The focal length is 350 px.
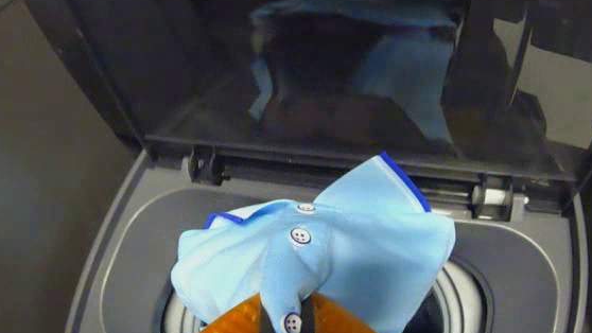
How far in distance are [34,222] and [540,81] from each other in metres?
0.39

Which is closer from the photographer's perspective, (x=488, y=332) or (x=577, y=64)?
(x=577, y=64)

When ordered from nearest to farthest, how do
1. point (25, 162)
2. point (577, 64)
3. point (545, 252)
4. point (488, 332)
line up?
point (577, 64) → point (545, 252) → point (488, 332) → point (25, 162)

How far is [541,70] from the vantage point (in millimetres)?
138

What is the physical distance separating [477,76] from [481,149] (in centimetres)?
5.3

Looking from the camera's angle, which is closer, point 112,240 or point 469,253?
point 469,253

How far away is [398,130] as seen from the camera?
0.20m

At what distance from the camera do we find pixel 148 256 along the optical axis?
0.26 m

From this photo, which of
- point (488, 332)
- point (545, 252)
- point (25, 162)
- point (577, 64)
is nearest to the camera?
point (577, 64)

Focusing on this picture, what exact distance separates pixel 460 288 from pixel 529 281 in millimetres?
60

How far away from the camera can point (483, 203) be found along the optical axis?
0.20m

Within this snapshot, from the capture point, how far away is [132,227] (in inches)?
9.69

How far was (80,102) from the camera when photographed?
0.922 feet

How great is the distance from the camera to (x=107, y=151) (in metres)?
0.33

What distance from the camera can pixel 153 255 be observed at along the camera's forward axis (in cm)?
26.2

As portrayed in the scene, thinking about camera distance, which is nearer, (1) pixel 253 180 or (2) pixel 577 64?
(2) pixel 577 64

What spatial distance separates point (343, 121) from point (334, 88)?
2.5 cm

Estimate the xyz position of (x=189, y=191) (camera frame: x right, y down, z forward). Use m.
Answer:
(-0.082, 0.022, 0.257)

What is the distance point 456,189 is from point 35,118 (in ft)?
1.10

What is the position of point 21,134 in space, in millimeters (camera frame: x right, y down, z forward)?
(-228, -29, 222)

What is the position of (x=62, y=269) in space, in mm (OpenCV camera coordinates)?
(-228, 117, 270)

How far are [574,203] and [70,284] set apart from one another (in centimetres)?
44.1

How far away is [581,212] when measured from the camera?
0.568ft
